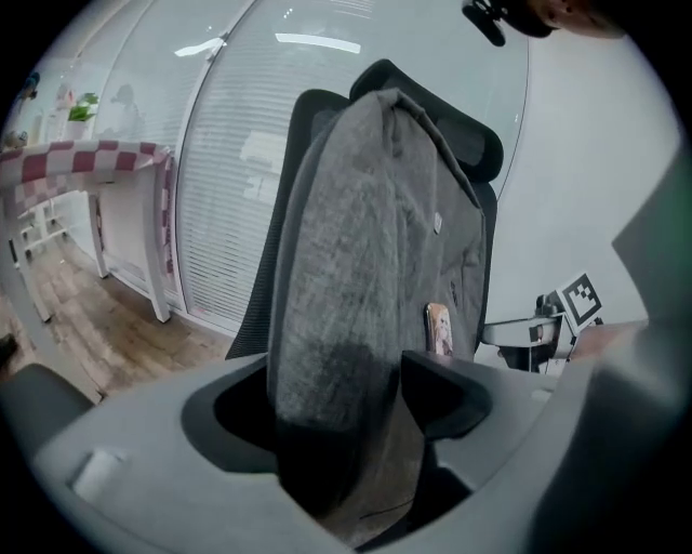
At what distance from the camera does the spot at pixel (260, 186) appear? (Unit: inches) 16.4 in
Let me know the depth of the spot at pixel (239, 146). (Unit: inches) 14.0 in
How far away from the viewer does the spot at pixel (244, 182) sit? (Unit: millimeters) 407 mm
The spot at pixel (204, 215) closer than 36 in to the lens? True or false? True
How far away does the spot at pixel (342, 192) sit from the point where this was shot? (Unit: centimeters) 8.4 cm
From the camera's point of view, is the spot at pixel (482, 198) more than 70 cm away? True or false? False
